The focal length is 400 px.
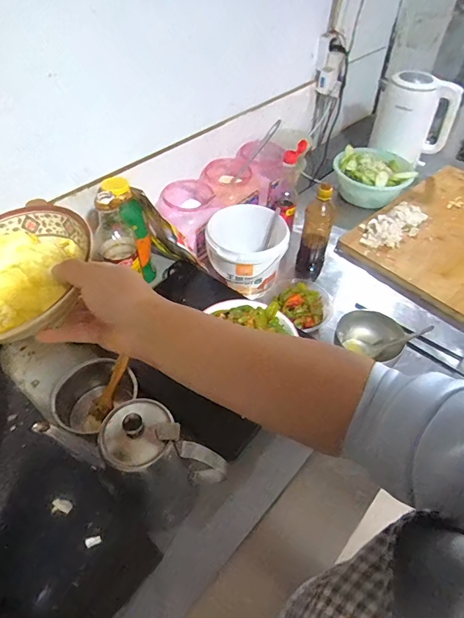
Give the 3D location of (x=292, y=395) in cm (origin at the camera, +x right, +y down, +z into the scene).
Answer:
(5.2, 7.4, 34.1)

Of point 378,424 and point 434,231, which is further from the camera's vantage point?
point 434,231

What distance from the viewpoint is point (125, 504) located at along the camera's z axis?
1.689ft

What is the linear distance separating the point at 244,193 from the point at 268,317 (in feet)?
1.320

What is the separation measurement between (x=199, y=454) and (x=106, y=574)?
6.60 inches

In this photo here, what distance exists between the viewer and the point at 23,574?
17.96 inches

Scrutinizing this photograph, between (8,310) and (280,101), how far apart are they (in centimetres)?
105.0

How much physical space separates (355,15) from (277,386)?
1.166m

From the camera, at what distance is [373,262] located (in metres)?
0.944

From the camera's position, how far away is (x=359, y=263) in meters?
0.965

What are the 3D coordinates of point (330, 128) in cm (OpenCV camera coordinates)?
(30.7, -56.5, 124.5)

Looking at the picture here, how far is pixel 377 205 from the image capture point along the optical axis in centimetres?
109.4

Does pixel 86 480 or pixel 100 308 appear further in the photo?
pixel 86 480

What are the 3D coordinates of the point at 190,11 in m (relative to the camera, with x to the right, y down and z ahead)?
(-0.129, -0.916, 1.224)

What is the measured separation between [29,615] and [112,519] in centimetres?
11.9

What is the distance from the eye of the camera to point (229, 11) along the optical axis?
118.2 centimetres

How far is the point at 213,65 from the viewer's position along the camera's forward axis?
4.469 ft

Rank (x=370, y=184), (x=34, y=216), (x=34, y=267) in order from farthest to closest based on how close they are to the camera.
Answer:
(x=370, y=184) → (x=34, y=216) → (x=34, y=267)

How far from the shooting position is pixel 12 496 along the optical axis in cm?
49.3

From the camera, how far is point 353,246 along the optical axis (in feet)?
3.180

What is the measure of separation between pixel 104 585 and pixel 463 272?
35.65 inches

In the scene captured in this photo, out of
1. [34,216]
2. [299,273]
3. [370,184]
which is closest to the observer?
[34,216]

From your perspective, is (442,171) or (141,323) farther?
(442,171)
